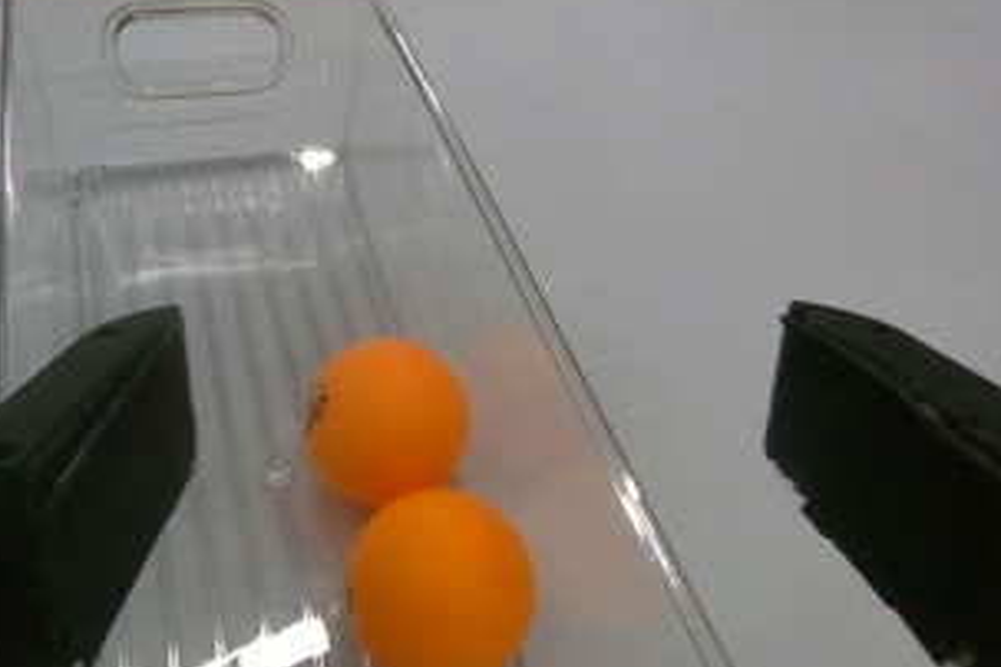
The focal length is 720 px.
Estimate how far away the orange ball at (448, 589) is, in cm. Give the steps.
Physical size ~ 3.7 cm
Opposite edges: (348, 589), (533, 589)
Size in the image = 533 - 348 = 185 px
Distance = focal length * physical size / size in the image = 720 * 3.7 / 185 = 14.4 cm
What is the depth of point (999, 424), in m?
0.064
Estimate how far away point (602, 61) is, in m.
0.334
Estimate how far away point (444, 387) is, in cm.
16.8
